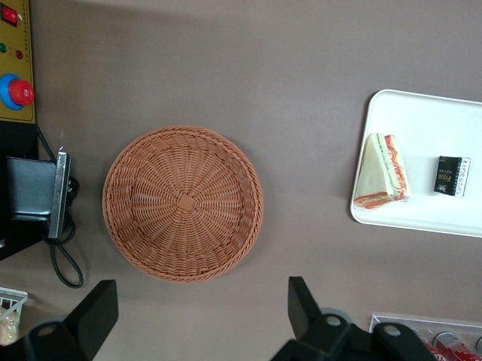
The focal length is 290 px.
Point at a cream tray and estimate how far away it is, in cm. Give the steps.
Pixel: (421, 218)
Edge pixels: (414, 229), (430, 95)
Apparent span = √((430 - 414)² + (229 - 95)²) = 135 px
True span ≈ 26.8 cm
Distance = focal length · true span / apparent span = 290 · 26.8 / 135 = 57.6 cm
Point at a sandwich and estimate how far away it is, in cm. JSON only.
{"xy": [384, 175], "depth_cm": 50.8}
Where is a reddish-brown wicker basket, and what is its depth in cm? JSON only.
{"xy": [183, 202], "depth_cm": 56.8}
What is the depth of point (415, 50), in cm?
55.0
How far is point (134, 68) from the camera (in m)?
0.55
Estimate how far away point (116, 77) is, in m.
0.55
